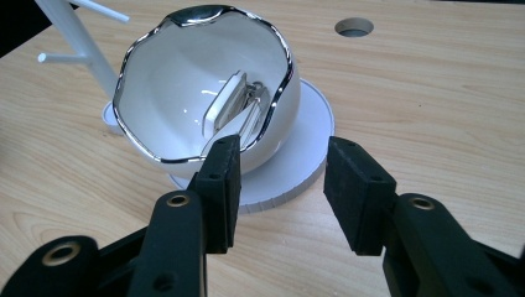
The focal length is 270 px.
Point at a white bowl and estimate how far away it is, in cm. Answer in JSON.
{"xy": [212, 42], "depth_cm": 22.9}
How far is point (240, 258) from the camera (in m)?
0.200
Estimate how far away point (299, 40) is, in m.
0.359
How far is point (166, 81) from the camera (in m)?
0.236
